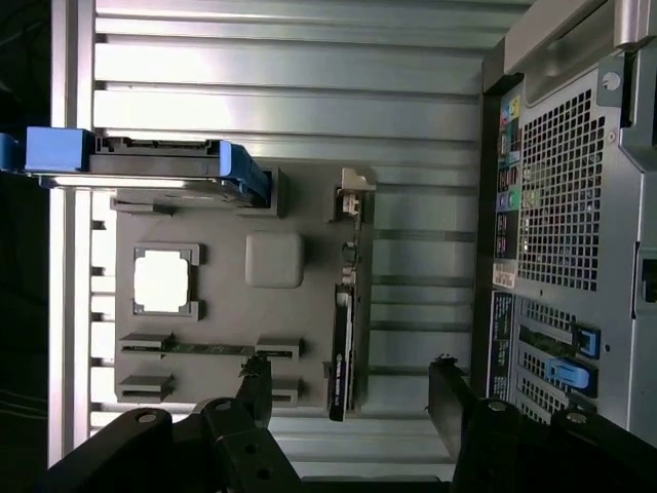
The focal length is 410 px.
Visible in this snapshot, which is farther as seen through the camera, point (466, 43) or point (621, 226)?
point (466, 43)

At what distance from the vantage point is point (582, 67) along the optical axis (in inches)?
9.00

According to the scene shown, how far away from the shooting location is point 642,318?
184 millimetres

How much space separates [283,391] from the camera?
32.3cm

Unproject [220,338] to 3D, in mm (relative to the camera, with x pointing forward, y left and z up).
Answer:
(345, 92, -74)

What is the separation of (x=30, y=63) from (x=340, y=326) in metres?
1.398

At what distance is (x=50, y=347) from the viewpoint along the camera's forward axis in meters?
0.350

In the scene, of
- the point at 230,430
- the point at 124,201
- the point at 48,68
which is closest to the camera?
the point at 230,430

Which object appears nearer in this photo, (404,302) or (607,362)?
(607,362)

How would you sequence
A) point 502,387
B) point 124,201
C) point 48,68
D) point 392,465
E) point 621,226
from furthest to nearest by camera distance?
point 48,68 > point 392,465 > point 502,387 > point 124,201 > point 621,226

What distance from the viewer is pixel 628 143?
0.196m

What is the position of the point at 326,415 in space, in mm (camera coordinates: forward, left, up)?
(357, 0, -145)

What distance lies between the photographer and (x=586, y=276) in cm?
22.0

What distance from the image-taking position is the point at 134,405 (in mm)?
353

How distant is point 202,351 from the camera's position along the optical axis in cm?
32.3

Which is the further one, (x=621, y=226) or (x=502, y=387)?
(x=502, y=387)

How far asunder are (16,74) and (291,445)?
1388 mm

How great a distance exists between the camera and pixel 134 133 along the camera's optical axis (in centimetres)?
34.7

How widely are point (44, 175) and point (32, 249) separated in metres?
1.219

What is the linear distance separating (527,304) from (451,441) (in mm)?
236

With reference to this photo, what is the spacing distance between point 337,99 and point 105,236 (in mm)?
233

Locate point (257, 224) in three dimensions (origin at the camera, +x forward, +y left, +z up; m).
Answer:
(0.343, 0.059, 0.023)

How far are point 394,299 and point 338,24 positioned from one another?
24.1cm
